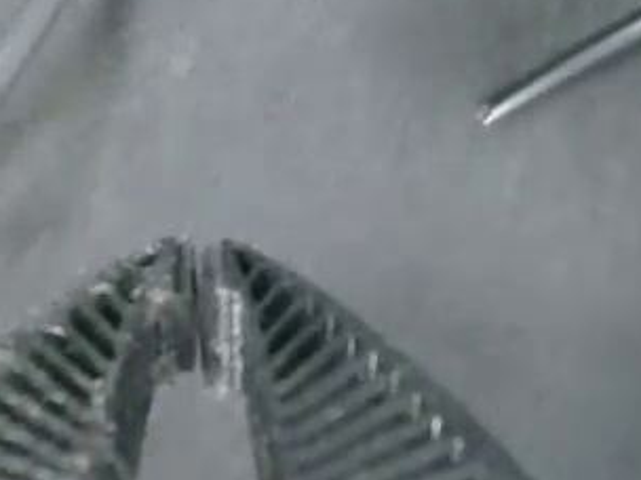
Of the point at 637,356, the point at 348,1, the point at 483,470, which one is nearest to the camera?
the point at 483,470

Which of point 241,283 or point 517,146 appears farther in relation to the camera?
point 517,146

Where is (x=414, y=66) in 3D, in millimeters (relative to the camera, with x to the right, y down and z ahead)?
(17, -31, 169)

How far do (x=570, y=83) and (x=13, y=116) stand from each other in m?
0.100

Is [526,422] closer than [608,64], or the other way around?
[608,64]

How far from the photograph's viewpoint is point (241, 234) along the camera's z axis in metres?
0.181

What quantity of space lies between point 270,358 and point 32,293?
0.101m

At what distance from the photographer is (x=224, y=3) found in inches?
6.39

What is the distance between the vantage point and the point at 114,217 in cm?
17.8

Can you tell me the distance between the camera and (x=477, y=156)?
0.177m

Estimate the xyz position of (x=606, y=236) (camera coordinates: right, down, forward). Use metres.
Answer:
(0.053, -0.001, 0.185)

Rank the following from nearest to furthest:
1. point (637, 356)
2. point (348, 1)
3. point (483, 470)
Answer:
point (483, 470)
point (348, 1)
point (637, 356)

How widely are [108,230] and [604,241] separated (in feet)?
0.306

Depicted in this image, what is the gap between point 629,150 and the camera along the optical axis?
178 mm

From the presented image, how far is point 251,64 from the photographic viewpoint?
167 millimetres

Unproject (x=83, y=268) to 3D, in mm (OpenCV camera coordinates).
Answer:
(-45, 6, 183)

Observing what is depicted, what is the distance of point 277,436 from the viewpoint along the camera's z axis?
9.0 cm

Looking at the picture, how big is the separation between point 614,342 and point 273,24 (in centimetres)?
9.2

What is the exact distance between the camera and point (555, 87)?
0.565 ft

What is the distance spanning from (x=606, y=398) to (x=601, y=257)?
0.103 ft

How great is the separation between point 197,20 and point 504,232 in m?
0.070

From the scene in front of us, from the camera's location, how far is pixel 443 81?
17.1 cm

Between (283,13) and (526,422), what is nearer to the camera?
(283,13)
